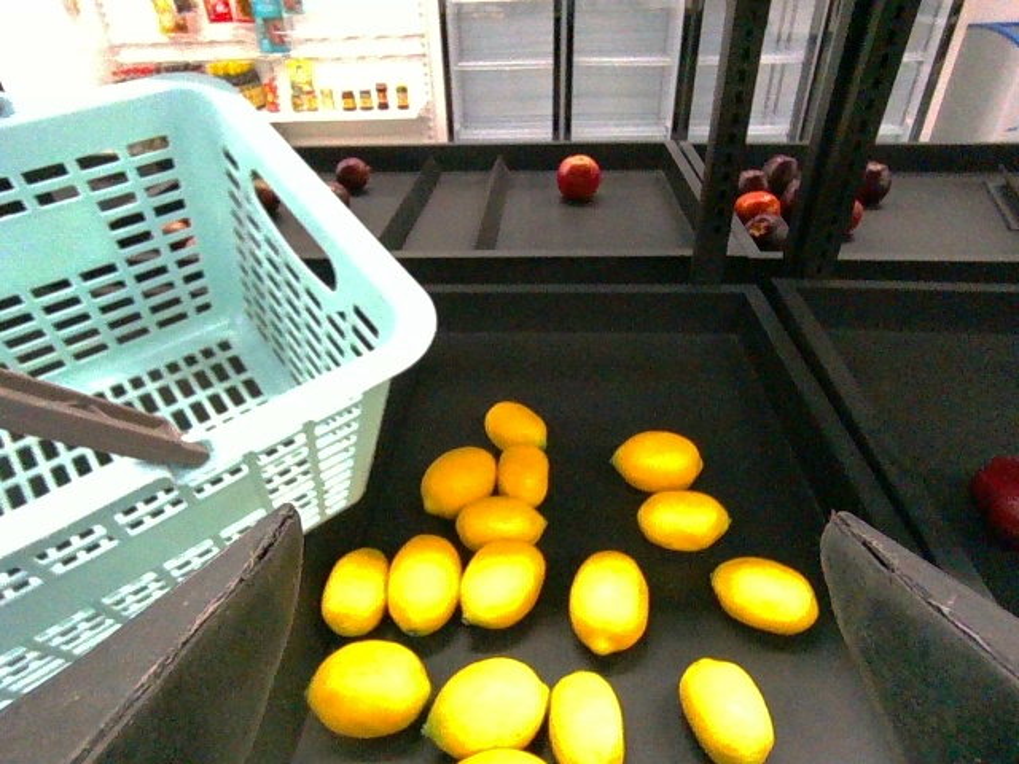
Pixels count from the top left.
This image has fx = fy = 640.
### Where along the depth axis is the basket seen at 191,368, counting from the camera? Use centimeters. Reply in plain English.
49.0cm.

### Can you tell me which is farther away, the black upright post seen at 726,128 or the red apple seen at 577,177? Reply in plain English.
It's the red apple.

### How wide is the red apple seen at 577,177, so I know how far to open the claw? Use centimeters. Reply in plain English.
It's about 9.6cm across.

